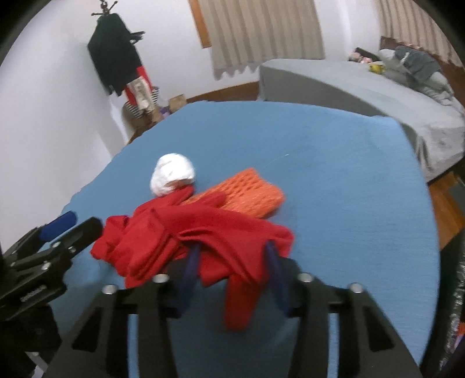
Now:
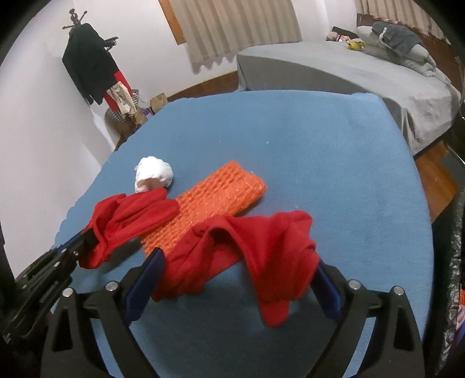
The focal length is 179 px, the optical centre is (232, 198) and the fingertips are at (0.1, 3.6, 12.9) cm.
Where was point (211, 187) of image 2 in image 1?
[226, 192]
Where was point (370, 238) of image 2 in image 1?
[378, 264]
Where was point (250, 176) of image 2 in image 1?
[268, 186]
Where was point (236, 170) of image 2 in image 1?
[253, 178]
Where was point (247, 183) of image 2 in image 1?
[265, 193]
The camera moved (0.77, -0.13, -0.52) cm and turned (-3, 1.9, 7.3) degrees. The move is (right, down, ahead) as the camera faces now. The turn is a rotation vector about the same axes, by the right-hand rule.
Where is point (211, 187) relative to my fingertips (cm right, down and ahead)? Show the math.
Same point in image 1: (226, 192)
Lens distortion: small
Corrected for the turn = (226, 192) rotated by (3, -1.9, -7.3) degrees = (219, 184)
Parallax in x = 219 − 211 = 8 px, too small to triangulate
Estimated depth ≈ 17.5 cm
Right of the camera = (x − centre x) × depth / focal length = (211 − 232) × 17.5 / 179 = -2.1 cm
Down from the camera = (y − centre y) × depth / focal length = (187 − 198) × 17.5 / 179 = -1.1 cm
From the fingertips = (right, down, depth) − fingertips = (-2.1, -1.1, 17.5) − (0.1, 3.6, 12.9) = (-2.2, -4.7, 4.6) cm
Between the fingers? no
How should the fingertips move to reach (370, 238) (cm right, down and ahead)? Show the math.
Same point in image 1: (378, 264)
Lens distortion: too large to triangulate
Estimated depth ≈ 11.1 cm
Right of the camera ≈ 11.2 cm
Down from the camera ≈ 3.3 cm
From the fingertips = (right, down, depth) − fingertips = (11.2, 3.3, 11.1) − (0.1, 3.6, 12.9) = (11.1, -0.3, -1.8) cm
Between the fingers? no
